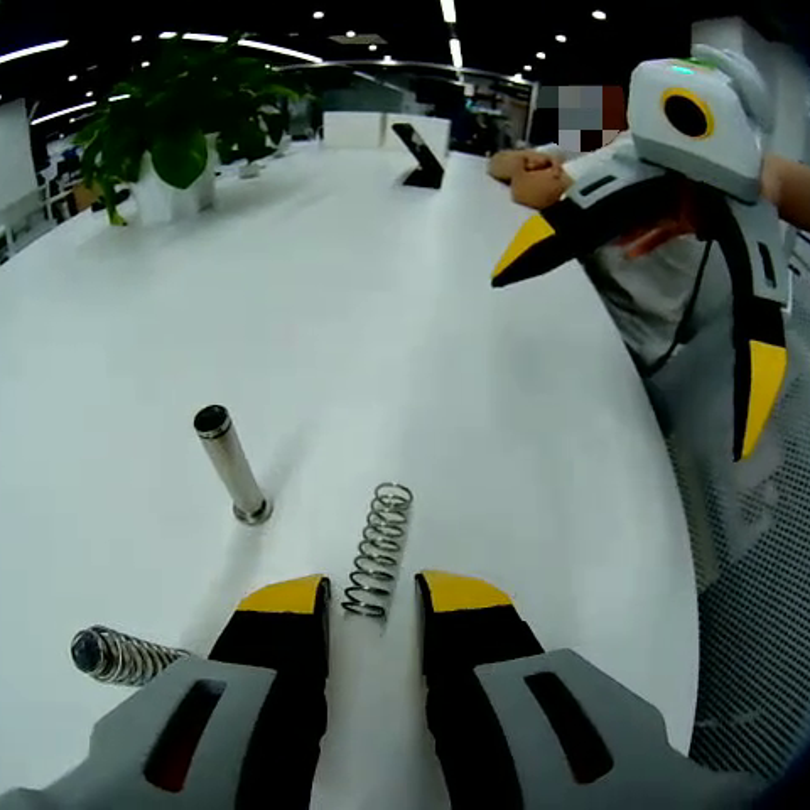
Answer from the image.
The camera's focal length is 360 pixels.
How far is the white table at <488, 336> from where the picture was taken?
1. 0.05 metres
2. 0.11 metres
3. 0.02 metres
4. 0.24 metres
4
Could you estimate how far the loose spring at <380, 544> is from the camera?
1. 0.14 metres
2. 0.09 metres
1
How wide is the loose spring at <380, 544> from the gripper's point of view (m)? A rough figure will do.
0.02 metres
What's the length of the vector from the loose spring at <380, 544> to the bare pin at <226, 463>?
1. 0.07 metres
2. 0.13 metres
1
